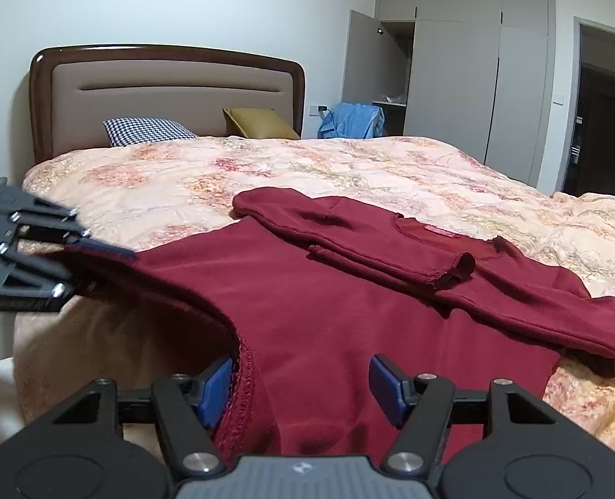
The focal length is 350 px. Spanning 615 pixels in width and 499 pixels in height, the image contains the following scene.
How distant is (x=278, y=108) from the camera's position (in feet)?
7.37

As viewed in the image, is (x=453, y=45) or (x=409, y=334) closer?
(x=409, y=334)

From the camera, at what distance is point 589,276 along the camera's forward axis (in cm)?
40.0

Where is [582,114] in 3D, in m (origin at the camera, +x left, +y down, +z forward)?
(-3.153, -1.635, 2.861)

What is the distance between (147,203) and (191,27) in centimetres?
201.4

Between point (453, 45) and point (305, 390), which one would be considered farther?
point (453, 45)

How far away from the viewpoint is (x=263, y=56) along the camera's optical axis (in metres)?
2.08

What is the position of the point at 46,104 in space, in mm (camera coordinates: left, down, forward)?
(1273, -745, 1253)

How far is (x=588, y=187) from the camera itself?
3.01 meters

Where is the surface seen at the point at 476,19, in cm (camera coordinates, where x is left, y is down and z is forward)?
(-144.6, -201.2, 226.9)

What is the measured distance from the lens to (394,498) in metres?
0.05

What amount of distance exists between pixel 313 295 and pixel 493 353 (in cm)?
15.4

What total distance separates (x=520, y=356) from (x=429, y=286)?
105 millimetres

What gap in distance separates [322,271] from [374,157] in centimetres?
114.8

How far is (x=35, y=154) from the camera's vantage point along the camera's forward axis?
1.34 m

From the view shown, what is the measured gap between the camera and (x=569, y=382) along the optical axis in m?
0.21

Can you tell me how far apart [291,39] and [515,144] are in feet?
6.45

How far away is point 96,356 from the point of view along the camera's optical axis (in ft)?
0.71

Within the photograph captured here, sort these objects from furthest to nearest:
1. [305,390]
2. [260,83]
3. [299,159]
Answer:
[260,83], [299,159], [305,390]

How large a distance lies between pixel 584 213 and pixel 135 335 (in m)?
1.22

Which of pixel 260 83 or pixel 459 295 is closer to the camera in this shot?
pixel 459 295

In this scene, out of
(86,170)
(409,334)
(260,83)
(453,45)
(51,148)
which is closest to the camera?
(409,334)

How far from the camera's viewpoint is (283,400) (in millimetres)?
185
